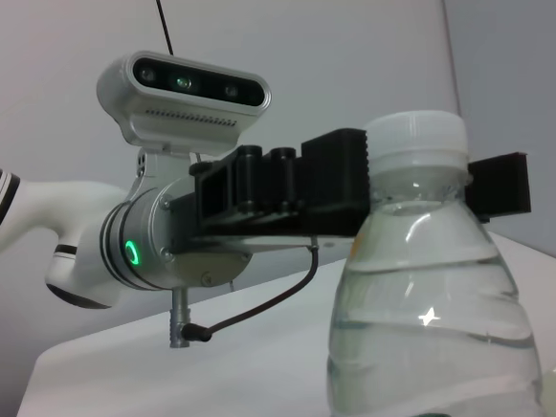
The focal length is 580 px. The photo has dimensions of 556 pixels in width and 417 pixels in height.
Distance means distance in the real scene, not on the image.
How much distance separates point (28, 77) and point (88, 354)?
0.332 meters

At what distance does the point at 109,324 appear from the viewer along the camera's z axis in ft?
2.537

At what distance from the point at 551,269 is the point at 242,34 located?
1.484ft

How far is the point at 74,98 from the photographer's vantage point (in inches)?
27.80

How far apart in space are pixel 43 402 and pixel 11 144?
306mm

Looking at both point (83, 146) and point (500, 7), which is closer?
point (500, 7)

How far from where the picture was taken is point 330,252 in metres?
0.813

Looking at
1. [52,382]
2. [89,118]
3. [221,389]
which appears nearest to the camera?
[221,389]

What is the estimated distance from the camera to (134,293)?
0.773m

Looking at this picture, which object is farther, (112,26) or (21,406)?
(112,26)

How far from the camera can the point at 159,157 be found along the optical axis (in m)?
0.325

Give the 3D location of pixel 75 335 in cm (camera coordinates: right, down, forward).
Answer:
(-26.5, 16.6, 76.6)

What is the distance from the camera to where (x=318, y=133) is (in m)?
0.765

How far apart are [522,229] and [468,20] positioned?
262 mm

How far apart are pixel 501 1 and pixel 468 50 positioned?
90 millimetres

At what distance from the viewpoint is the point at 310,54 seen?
29.01 inches

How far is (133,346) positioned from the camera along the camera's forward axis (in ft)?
2.201

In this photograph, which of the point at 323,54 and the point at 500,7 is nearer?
the point at 500,7

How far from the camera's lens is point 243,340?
0.631 m

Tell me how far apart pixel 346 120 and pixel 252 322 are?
0.292m

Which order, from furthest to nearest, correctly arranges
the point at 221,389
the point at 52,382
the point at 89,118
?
the point at 89,118, the point at 52,382, the point at 221,389

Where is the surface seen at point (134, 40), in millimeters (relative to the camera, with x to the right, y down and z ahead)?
(-173, -203, 704)

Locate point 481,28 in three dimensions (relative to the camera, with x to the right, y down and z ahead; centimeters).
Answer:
(23.7, -21.0, 67.8)
